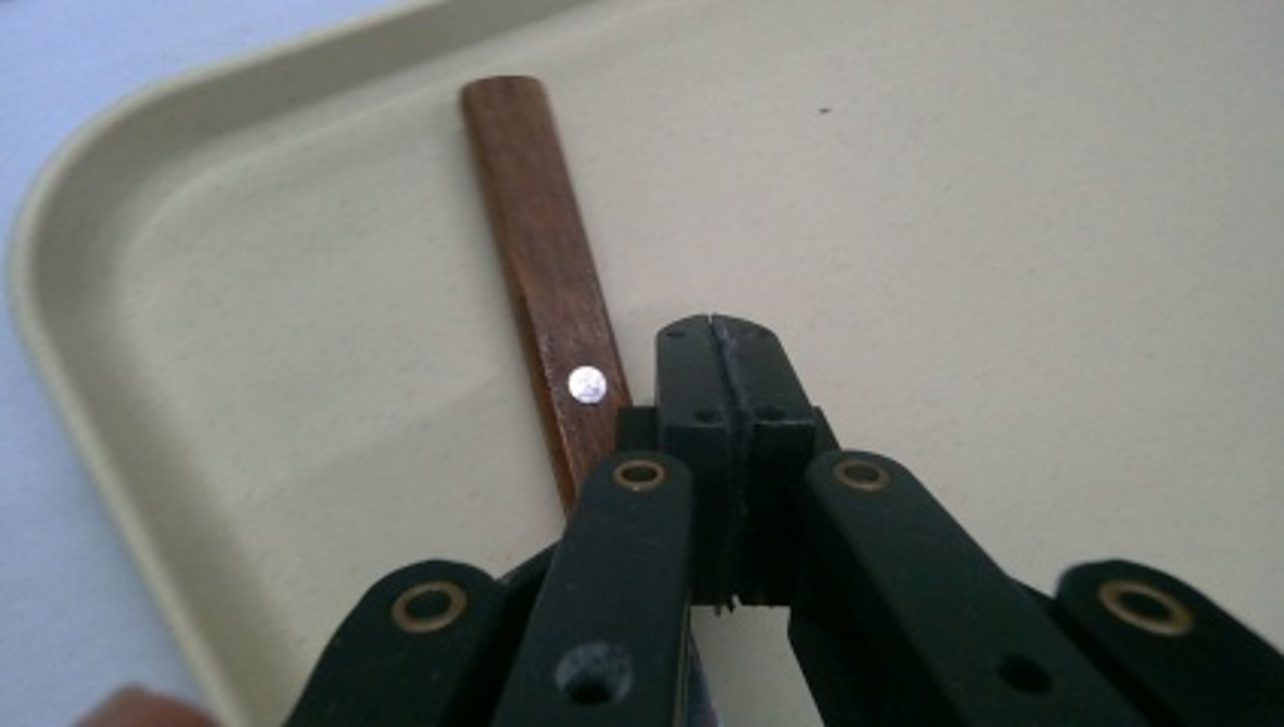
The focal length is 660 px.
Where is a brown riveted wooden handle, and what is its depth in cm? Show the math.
Location: (555, 292)
Endpoints: (513, 296), (595, 276)
Size in the image = sqrt((595 - 513)**2 + (296 - 276)**2) = 84 px
Physical size ~ 1.4 cm
Depth = focal length * physical size / size in the image = 660 * 1.4 / 84 = 11.0 cm
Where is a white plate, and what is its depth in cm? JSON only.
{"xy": [961, 189], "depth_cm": 14.7}
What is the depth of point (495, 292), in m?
0.116
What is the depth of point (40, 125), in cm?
11.4
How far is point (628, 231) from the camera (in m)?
0.126
